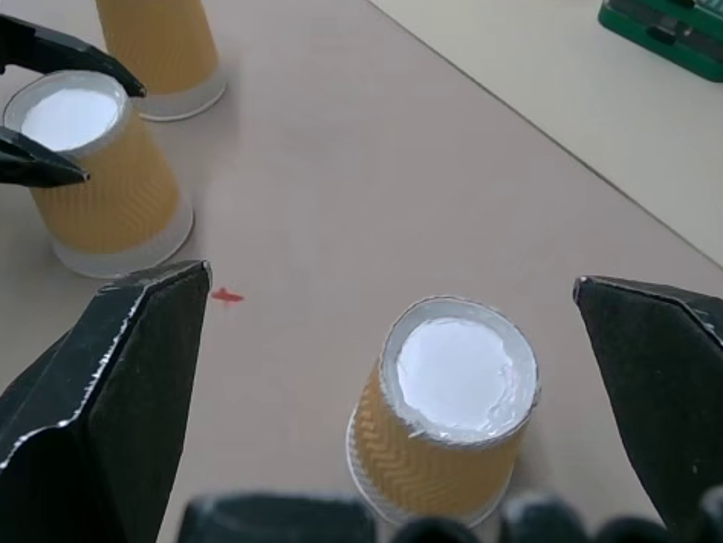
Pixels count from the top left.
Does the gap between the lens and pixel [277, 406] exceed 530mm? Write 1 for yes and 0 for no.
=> 0
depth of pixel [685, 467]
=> 75mm.
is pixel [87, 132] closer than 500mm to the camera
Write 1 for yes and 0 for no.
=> 1
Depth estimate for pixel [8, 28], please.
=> 282mm.
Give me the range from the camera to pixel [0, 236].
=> 314mm.
